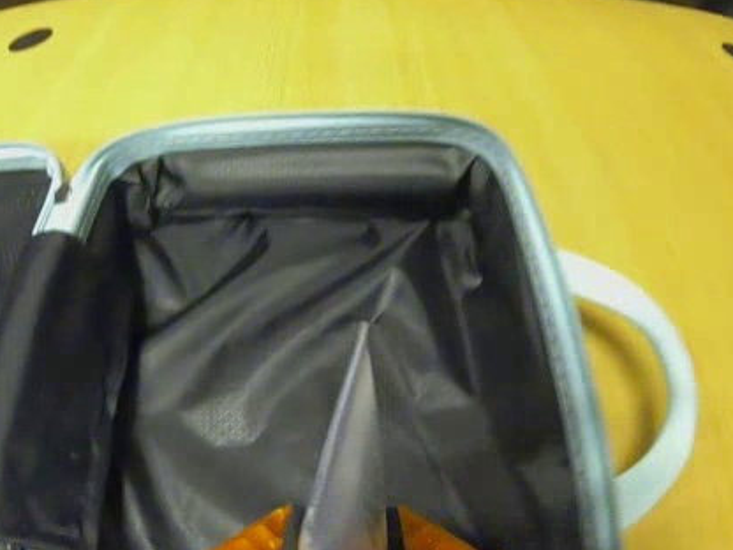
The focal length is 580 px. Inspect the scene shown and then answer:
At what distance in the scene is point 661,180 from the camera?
1.230 ft

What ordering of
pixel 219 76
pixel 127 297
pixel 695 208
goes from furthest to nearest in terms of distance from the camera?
pixel 219 76, pixel 695 208, pixel 127 297

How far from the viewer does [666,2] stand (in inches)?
23.61

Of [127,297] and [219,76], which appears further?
[219,76]

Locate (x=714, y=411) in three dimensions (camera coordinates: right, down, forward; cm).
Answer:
(19.3, 8.4, 26.1)

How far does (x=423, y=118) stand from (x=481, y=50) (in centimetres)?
25.4

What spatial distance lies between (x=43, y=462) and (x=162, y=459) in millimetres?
66

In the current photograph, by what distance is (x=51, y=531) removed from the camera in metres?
0.167

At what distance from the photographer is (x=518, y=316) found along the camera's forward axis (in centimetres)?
24.3

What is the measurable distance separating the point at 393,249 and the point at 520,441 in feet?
0.459

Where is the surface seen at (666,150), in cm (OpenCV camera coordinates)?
(24.2, -11.5, 39.8)

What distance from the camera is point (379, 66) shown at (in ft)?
1.487

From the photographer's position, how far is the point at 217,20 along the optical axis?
0.509 m

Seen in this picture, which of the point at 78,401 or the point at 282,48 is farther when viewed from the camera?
the point at 282,48

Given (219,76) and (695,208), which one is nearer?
(695,208)

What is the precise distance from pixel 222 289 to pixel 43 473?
0.483 ft

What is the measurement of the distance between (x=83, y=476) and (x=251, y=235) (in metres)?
0.176

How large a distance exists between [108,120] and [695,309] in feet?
1.471

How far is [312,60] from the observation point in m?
0.456

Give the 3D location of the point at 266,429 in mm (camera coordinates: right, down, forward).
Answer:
(-46, 82, 251)

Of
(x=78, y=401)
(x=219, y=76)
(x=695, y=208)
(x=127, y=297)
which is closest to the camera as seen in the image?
(x=78, y=401)

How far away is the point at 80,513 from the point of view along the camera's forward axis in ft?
0.603

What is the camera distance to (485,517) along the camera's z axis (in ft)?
0.713
